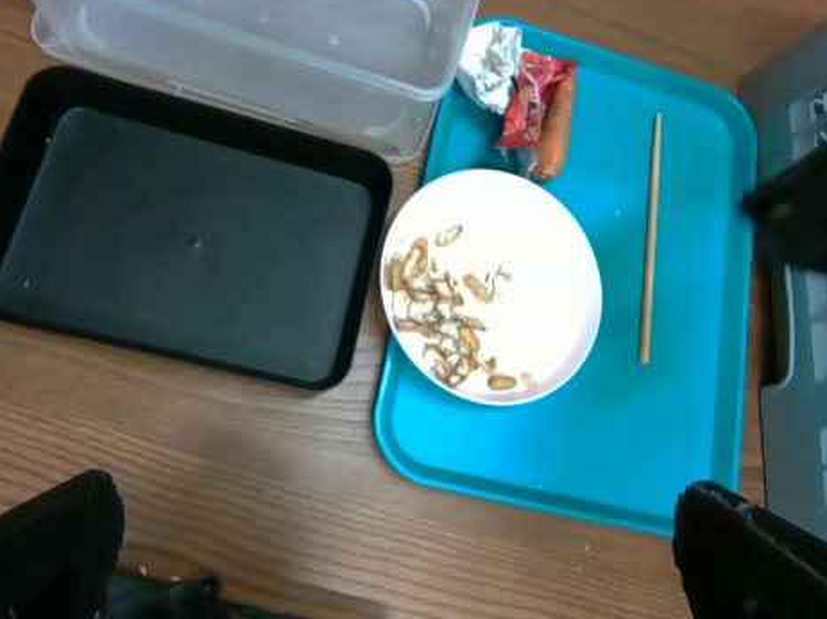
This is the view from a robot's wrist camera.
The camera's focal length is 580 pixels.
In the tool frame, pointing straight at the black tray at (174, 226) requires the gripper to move down.
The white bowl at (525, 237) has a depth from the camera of 47.6 centimeters.
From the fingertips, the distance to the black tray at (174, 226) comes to 39.6 centimeters.
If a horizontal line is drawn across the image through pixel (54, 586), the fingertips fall above it.
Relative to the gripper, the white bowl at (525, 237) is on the right.
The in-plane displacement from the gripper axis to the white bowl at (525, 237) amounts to 10.1 centimeters right and 9.2 centimeters down.
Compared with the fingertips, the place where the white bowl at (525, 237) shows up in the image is higher.
